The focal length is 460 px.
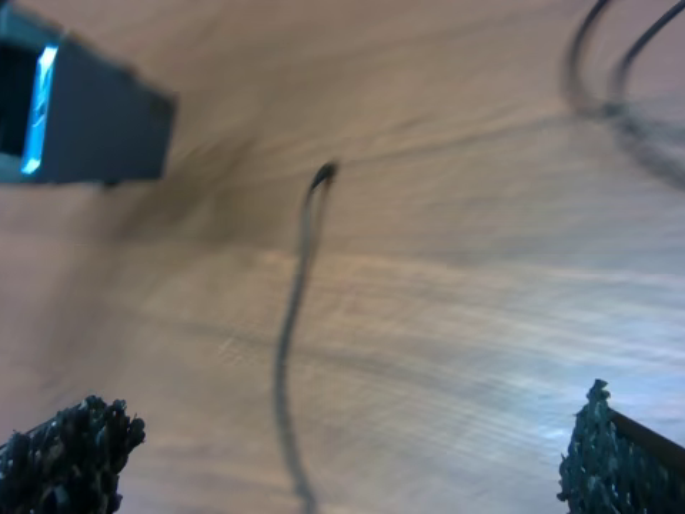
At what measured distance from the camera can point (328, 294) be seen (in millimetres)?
354

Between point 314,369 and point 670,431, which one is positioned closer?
point 670,431

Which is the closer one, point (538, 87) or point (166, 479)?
point (538, 87)

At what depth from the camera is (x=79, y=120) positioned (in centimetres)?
27.7

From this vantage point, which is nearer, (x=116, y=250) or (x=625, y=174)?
(x=625, y=174)

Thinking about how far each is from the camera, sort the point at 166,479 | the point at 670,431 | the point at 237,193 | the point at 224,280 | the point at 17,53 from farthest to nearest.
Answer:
the point at 237,193, the point at 224,280, the point at 166,479, the point at 17,53, the point at 670,431

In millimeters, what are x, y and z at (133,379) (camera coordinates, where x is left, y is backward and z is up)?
(194, -433, -114)

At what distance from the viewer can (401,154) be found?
36.9cm

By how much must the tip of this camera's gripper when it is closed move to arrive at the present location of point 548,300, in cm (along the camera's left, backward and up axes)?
(-12.0, -17.6, 0.9)

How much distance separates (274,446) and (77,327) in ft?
1.012

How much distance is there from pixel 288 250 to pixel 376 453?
177 mm

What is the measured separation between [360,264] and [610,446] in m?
0.272

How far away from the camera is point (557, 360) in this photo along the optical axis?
25.7cm

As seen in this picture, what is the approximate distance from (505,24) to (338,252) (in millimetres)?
225

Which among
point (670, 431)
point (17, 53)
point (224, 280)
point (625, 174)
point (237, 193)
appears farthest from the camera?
point (237, 193)

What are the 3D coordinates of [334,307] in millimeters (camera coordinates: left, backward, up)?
(6, -348, -38)

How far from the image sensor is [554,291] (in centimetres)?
27.1

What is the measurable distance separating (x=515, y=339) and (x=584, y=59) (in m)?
0.203

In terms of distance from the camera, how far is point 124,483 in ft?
1.278

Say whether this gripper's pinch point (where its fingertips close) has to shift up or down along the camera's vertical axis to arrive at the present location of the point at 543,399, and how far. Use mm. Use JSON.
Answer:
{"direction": "down", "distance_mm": 44}

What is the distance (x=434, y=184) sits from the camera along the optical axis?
342 millimetres

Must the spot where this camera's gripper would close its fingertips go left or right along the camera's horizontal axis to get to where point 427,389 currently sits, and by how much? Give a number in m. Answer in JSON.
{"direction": "right", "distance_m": 0.052}

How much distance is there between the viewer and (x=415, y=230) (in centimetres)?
33.6

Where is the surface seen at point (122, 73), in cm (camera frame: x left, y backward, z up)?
(14.5, -30.5, 12.1)

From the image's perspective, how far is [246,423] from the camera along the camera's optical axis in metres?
0.350

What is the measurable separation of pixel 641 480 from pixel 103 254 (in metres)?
0.570

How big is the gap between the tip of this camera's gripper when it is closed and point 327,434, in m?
0.234
